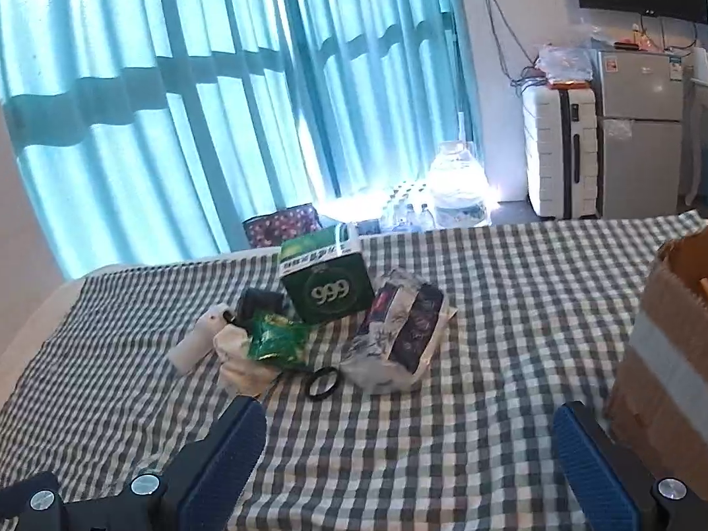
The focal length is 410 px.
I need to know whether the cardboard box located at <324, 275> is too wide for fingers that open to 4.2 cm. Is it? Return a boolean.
True
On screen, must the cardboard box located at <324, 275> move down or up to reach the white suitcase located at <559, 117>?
Up.
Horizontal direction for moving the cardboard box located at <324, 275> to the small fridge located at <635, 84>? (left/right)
Right.
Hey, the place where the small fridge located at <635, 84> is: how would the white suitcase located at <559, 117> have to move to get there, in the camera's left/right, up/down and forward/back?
31.3 cm right, 14.2 cm up, 13.1 cm back.
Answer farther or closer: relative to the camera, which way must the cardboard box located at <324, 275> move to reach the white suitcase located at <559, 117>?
Farther.
